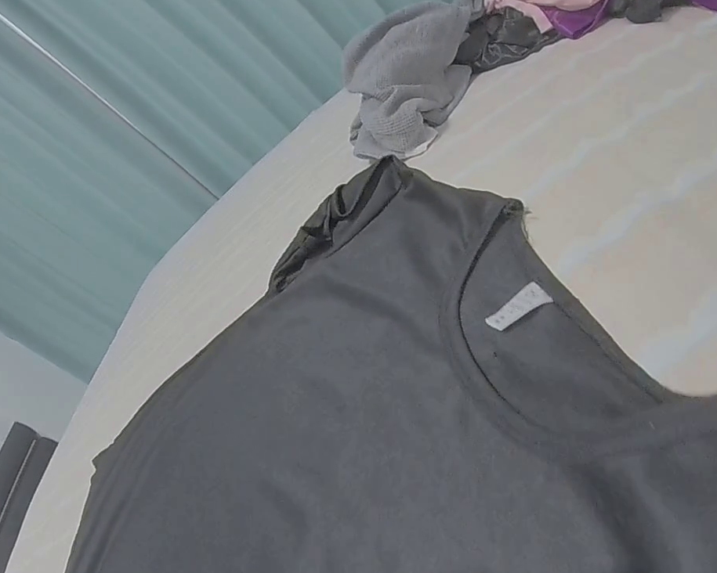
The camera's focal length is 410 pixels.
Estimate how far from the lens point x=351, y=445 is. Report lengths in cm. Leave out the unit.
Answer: 20.8
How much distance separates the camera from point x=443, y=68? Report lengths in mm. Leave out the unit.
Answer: 489
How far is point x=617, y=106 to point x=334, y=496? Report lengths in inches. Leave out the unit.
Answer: 13.1
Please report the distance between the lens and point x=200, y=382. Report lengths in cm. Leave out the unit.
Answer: 39.9
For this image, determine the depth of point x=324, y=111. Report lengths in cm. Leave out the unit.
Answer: 117.8
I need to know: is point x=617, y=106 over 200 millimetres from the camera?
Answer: yes
